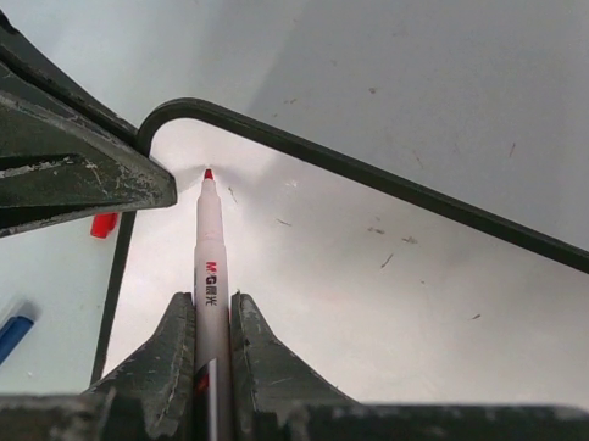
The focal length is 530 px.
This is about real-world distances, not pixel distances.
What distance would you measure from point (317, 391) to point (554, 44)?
409 mm

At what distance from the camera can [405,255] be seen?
191mm

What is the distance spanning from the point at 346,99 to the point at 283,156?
0.217 metres

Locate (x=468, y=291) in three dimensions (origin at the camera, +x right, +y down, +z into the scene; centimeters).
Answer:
(6.1, 2.6, 19.5)

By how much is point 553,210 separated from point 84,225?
319 millimetres

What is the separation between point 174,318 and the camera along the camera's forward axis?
11.6cm

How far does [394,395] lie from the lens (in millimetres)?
226

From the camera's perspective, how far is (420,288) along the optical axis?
0.197 m

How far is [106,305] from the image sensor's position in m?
0.236

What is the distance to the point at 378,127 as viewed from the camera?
380 millimetres

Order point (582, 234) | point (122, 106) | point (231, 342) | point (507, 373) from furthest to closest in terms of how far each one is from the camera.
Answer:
point (582, 234), point (122, 106), point (507, 373), point (231, 342)

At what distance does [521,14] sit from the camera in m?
0.415

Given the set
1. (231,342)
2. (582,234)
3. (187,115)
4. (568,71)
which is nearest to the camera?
(231,342)

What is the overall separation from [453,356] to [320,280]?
0.060 metres

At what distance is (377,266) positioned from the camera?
0.195m

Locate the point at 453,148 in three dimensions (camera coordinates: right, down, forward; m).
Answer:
(0.108, -0.050, 0.385)

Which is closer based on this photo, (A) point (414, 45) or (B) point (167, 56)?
(B) point (167, 56)

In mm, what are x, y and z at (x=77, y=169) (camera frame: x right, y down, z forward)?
(-77, -18, 178)

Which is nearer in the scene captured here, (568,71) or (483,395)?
(483,395)

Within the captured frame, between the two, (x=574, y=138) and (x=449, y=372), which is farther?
(x=574, y=138)

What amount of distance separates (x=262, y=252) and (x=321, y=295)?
0.093ft

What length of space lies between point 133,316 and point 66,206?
0.067m

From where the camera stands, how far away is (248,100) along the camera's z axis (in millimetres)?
370
